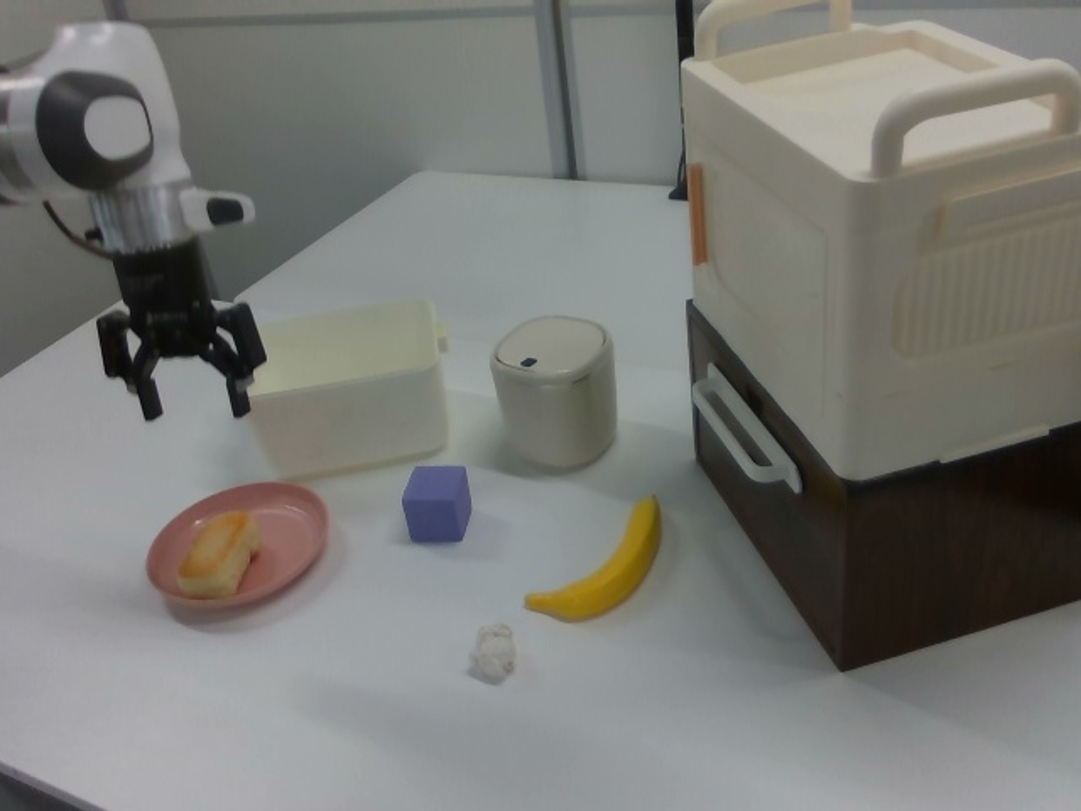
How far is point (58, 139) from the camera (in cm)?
75.1
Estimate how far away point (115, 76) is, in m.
0.812
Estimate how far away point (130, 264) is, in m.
0.882
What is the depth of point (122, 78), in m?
0.819
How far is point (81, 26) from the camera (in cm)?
81.5
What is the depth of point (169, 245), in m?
0.891
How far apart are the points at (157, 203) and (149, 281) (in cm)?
6.8
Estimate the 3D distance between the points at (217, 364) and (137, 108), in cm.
23.2
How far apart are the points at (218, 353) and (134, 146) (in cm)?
20.3
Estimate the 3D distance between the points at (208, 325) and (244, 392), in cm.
6.9
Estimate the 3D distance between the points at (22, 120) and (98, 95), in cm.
5.7
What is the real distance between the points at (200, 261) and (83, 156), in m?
0.167
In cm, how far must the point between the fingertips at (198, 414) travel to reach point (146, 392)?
5.2
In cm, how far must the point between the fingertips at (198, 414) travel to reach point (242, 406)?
5.3
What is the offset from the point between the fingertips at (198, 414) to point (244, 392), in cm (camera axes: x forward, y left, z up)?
-2.6, -5.1, 2.0
